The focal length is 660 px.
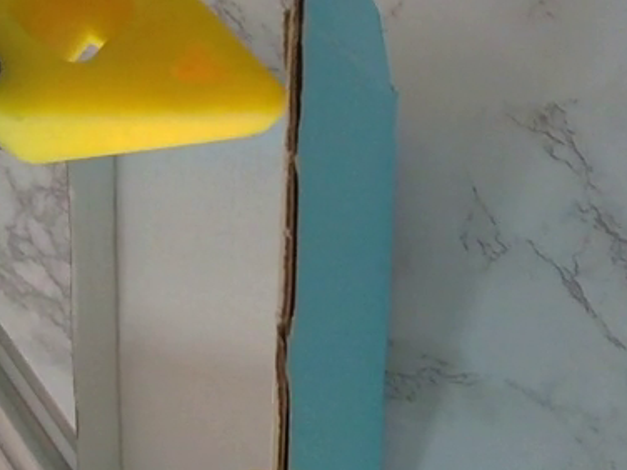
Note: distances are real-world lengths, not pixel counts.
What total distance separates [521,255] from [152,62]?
0.625 ft

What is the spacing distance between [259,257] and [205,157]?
5.3 cm

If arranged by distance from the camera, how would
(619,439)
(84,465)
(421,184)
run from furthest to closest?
1. (84,465)
2. (421,184)
3. (619,439)

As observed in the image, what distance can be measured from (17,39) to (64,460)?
32.2cm

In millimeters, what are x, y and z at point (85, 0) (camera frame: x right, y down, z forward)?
(-26, -27, 75)

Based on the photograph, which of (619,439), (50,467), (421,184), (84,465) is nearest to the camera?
(619,439)

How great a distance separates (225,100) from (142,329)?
252 millimetres

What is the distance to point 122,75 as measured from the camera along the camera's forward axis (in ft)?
0.242

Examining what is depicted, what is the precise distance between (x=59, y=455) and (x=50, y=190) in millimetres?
142

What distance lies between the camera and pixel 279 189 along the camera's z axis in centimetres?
28.1

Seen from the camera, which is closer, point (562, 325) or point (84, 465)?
point (562, 325)

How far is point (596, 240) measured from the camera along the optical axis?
0.229m

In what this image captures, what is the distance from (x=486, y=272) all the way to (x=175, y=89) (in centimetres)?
18.8

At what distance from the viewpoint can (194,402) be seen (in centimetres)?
30.1

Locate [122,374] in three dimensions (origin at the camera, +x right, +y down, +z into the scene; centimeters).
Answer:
(-9.5, 6.9, 32.0)

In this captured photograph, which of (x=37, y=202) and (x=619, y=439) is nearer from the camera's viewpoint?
(x=619, y=439)

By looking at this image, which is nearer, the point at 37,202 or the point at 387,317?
the point at 387,317

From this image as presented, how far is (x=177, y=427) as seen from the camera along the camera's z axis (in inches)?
12.00

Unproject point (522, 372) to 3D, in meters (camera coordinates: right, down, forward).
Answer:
(0.075, 0.050, 0.239)

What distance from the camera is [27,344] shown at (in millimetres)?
349

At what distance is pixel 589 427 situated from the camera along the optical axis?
23.0 cm

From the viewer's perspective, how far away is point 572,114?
23.2cm

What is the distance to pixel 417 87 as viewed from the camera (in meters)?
0.255
